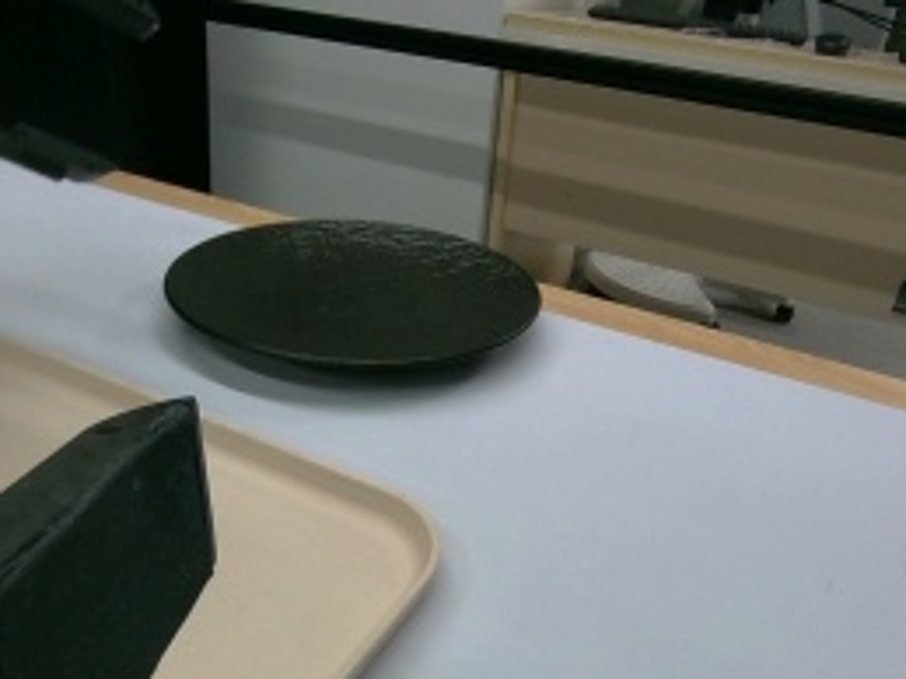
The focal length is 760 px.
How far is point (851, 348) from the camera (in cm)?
198.1
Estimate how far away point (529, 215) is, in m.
1.54
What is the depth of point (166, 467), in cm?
8.1
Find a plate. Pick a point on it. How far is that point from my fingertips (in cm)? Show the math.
Where the fingertips would meet: pixel (556, 421), depth ≈ 11.2 cm
Plate: pixel (334, 295), depth ≈ 44.4 cm
Ahead = object depth - fingertip depth = 44.4 - 11.2 = 33.2 cm
Right of the fingertips ≈ -10.3 cm
Down from the fingertips ≈ -5.4 cm
Distance = √(ahead² + right² + down²) = √(33.2² + (-10.3)² + (-5.4)²) = 35.2 cm
